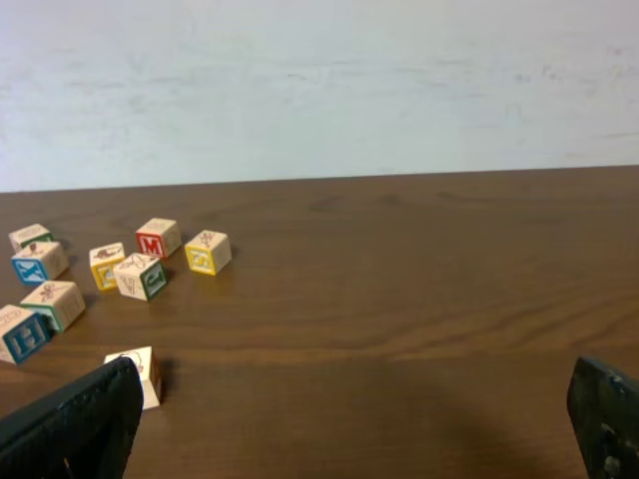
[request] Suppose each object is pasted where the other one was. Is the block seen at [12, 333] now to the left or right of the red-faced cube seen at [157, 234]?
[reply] Right
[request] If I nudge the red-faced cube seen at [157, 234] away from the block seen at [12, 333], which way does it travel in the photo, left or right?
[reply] Right
